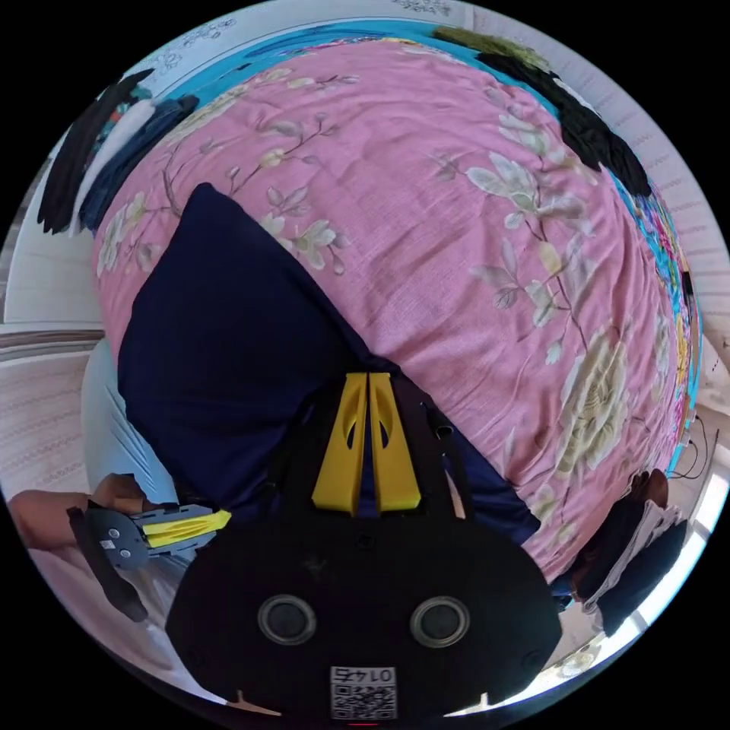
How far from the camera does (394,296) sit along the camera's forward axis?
153 millimetres

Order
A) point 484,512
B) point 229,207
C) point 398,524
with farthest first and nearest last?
point 484,512 > point 229,207 > point 398,524

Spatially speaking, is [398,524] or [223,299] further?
[223,299]

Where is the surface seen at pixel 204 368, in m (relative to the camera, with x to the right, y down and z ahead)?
(-0.131, -0.003, 0.149)

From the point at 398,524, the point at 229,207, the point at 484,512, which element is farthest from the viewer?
the point at 484,512

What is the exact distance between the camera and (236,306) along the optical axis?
0.145 m

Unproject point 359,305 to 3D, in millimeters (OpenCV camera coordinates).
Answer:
(-2, -49, 154)

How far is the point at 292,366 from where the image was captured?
151 mm

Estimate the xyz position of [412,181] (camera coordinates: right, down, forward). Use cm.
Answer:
(4.4, -16.6, 13.9)

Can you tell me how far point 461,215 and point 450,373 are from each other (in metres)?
0.139

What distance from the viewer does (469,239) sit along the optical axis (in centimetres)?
14.8

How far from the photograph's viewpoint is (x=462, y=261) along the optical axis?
0.150 meters

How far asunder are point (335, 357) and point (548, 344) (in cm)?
20.0

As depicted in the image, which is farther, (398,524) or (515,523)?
(515,523)

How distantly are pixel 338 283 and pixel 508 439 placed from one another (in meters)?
0.200

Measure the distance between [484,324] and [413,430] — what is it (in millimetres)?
127

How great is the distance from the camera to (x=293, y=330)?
5.82 inches

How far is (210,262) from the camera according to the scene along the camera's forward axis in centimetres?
14.0

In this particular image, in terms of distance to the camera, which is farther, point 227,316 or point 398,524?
point 227,316

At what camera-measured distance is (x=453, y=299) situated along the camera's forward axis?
15.4 centimetres

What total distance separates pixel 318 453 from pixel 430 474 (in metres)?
0.040

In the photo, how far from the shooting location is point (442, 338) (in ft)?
0.516

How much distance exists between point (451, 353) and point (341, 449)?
0.122m
